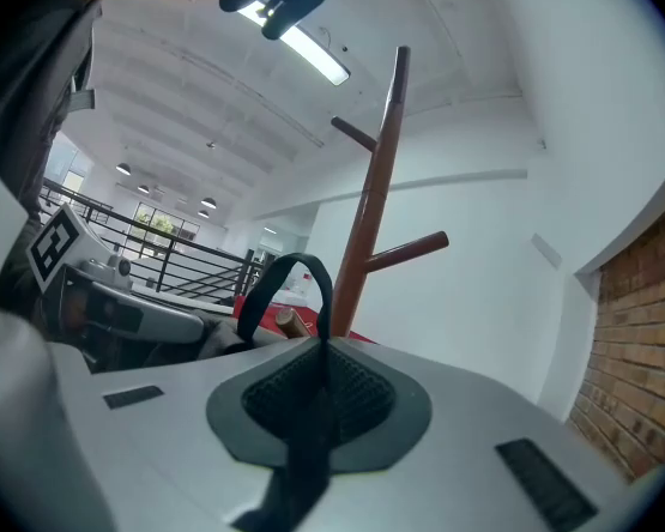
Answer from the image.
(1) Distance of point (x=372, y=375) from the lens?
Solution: Its depth is about 76 mm.
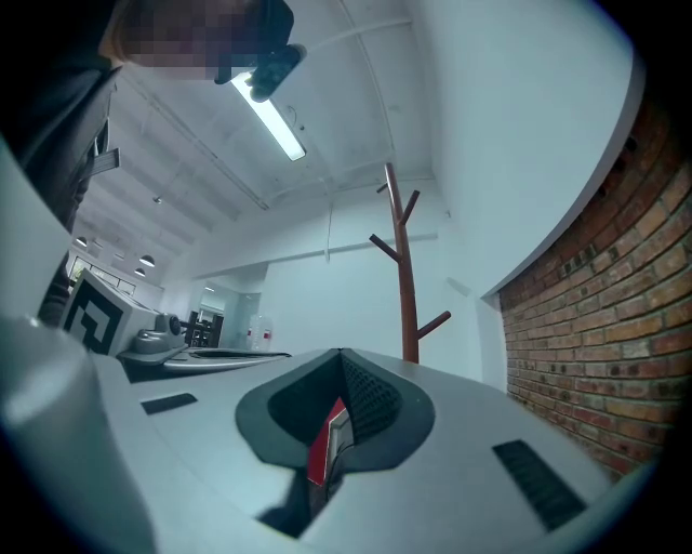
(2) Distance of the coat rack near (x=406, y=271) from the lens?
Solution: Its depth is about 365 mm.
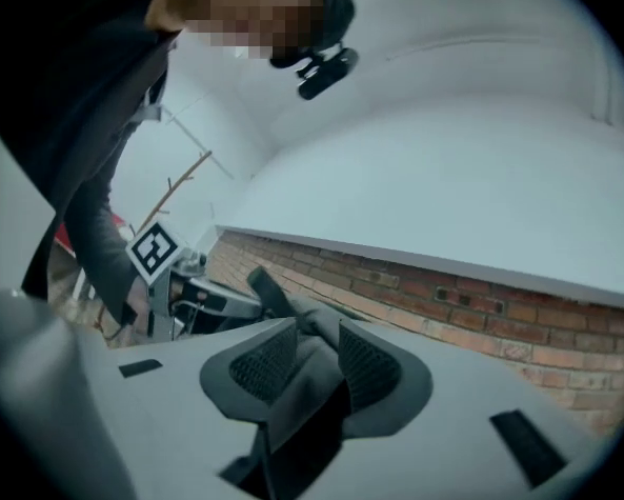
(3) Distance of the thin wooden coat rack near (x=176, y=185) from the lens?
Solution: Its depth is about 856 mm.
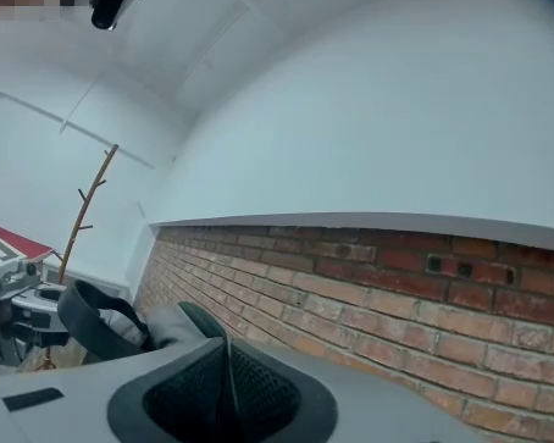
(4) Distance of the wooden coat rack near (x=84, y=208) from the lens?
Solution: Its depth is about 730 mm.
